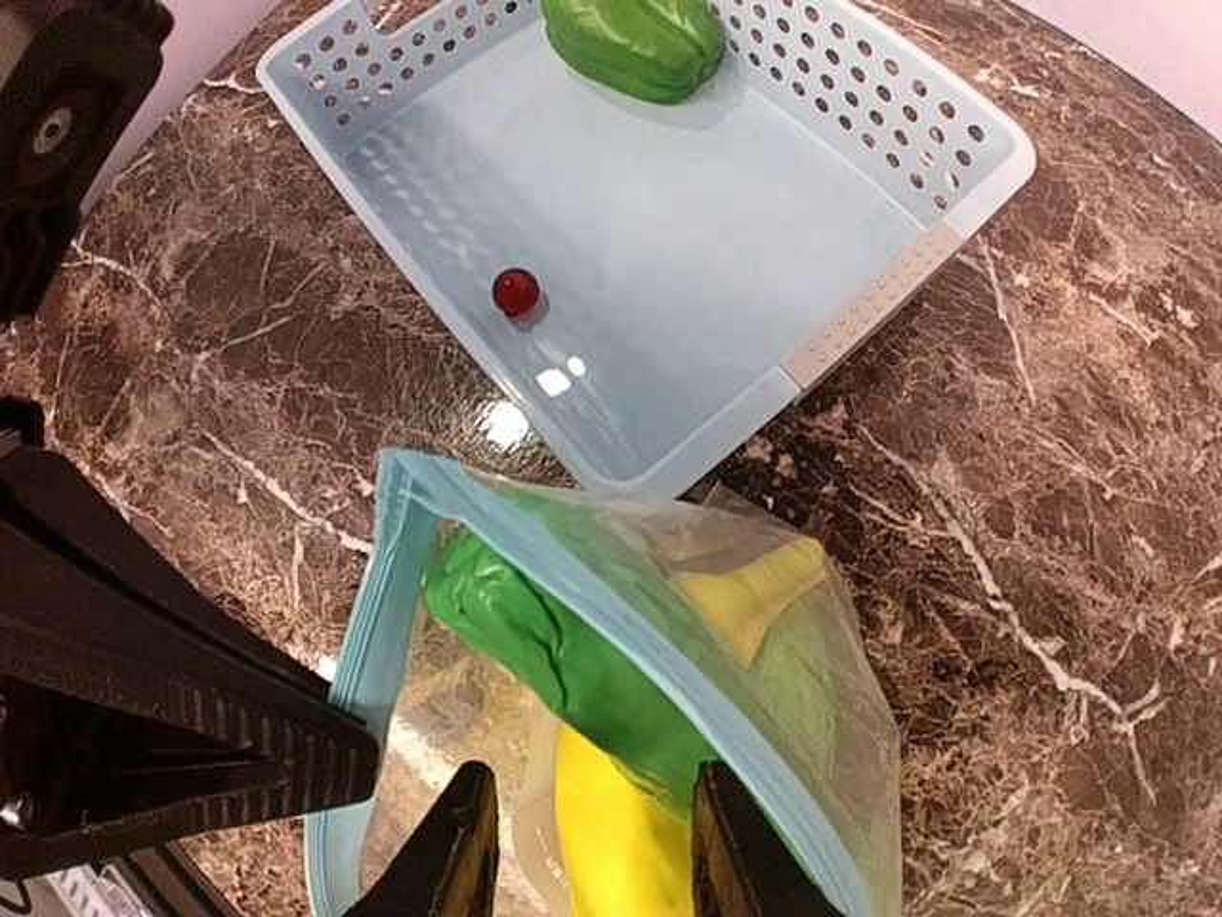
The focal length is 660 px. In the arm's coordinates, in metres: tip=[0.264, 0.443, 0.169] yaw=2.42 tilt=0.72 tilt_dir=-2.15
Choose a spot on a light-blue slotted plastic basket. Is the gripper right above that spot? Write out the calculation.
Light-blue slotted plastic basket: pixel (726, 249)
Where the gripper would land: (650, 697)
Gap right in the picture ≈ 0.041 m
Gap up in the picture ≈ 0.189 m
Picture right, in the arm's axes = (cos(yaw), sin(yaw)) = (cos(2.42), sin(2.42)) = (-0.751, 0.661)
Picture up, in the arm's axes = (-sin(yaw), cos(yaw)) = (-0.661, -0.751)
Move = gap right × picture right + gap up × picture up = 0.041 × (-0.751, 0.661) + 0.189 × (-0.661, -0.751) = (-0.156, -0.115) m
Target = tip + move = (0.264, 0.443) + (-0.156, -0.115) = (0.108, 0.328) m
Distance to move = √((-0.156)² + (-0.115)²) = 0.194 m
Lined up (within 0.02 m)? 0.194 ≥ 0.02, so no
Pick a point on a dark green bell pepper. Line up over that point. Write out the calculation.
Dark green bell pepper: pixel (631, 42)
Where the gripper would land: (650, 697)
Gap right in the picture ≈ 0.007 m, ignoring height (the point only appears left of the landing spot because of the viewpoint)
Gap up in the picture ≈ 0.282 m
Picture right, in the arm's axes = (cos(yaw), sin(yaw)) = (cos(2.42), sin(2.42)) = (-0.751, 0.661)
Picture up, in the arm's axes = (-sin(yaw), cos(yaw)) = (-0.661, -0.751)
Move = gap right × picture right + gap up × picture up = 0.007 × (-0.751, 0.661) + 0.282 × (-0.661, -0.751) = (-0.192, -0.207) m
Target = tip + move = (0.264, 0.443) + (-0.192, -0.207) = (0.072, 0.236) m
Distance to move = √((-0.192)² + (-0.207)²) = 0.282 m
Lined up before the move (within 0.02 m)? 0.282 ≥ 0.02, so no
